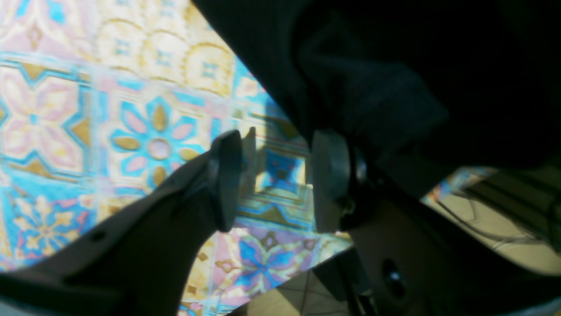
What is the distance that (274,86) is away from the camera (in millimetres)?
152

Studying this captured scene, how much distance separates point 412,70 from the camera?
0.149 metres

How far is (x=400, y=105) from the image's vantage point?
0.153 meters

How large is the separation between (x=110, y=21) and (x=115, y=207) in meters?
0.134

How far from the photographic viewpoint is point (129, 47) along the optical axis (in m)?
0.154

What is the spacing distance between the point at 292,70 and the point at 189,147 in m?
0.092

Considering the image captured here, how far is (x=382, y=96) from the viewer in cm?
15.1

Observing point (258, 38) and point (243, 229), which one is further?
point (243, 229)

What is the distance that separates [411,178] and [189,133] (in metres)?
0.160

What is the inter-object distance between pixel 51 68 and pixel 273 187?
172mm

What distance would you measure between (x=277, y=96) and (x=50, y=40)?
5.99 inches

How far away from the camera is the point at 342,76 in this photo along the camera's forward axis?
147 mm

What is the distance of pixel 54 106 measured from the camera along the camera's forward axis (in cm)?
16.4

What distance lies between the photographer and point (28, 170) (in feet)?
0.583

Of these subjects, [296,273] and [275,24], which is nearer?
[275,24]

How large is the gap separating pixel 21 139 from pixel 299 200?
8.31 inches

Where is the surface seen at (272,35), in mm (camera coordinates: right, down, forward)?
(-7, -73, 140)

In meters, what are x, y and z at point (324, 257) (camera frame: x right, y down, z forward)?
(0.035, 0.085, 0.207)

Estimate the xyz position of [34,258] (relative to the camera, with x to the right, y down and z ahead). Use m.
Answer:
(-0.220, 0.086, 0.204)

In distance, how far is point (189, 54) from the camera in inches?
6.14
